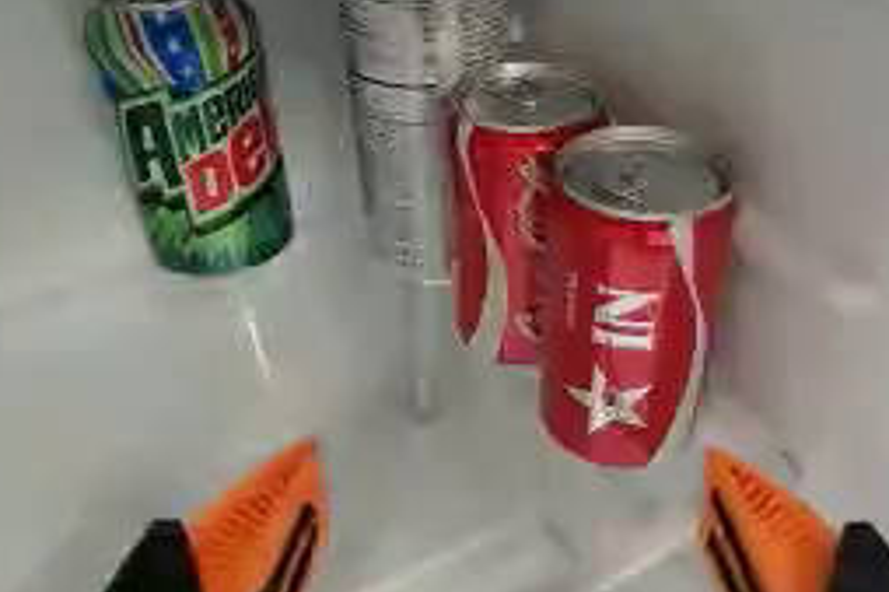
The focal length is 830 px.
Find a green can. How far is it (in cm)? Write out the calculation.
Position in the image: (173, 33)
Endpoints: (119, 138), (265, 91)
Size in the image = √((265 − 119)² + (138 − 91)²) = 153 px
Real size ≈ 6.0 cm
Distance = focal length × real size ÷ size in the image = 830 × 6.0 ÷ 153 = 32.5 cm
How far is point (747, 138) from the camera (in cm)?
25.8
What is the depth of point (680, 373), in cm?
26.2
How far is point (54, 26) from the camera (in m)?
0.331
